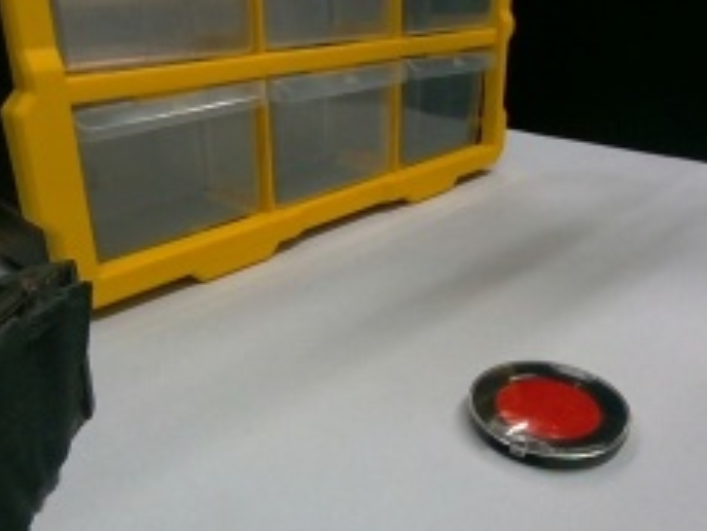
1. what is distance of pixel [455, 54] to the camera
510 millimetres
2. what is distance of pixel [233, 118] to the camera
382 millimetres
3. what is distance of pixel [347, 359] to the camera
309 millimetres
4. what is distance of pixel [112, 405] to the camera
276 millimetres
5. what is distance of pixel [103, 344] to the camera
321 millimetres
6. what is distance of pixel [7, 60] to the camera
292 millimetres
